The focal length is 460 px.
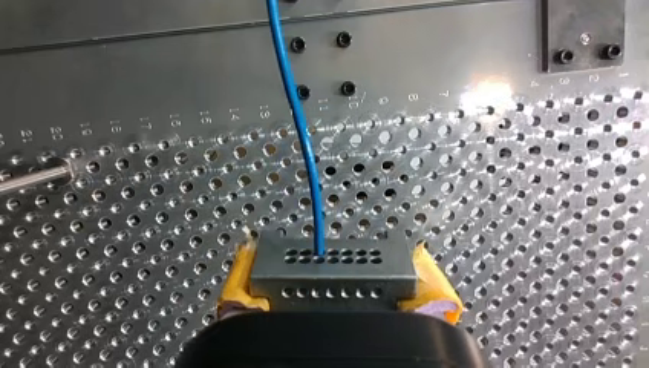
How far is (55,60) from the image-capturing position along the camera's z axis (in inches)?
11.79

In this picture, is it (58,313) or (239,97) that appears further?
(58,313)

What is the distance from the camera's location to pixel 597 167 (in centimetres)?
32.0

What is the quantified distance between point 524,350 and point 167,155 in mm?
297

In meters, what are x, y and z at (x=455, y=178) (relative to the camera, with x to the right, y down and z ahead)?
(0.089, -0.013, 0.320)

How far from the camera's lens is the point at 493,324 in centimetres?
34.4

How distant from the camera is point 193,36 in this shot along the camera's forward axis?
0.298 metres

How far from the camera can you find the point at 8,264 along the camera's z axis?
328mm

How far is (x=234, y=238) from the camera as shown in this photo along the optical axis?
32.7 centimetres

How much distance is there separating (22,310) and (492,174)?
350 mm

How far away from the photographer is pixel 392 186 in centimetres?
32.0

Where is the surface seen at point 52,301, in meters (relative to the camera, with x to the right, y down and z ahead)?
(-0.198, 0.075, 0.334)

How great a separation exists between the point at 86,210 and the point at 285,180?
14.0cm

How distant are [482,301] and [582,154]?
124mm

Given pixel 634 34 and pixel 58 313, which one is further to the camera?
pixel 58 313

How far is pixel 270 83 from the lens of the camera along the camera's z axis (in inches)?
11.99
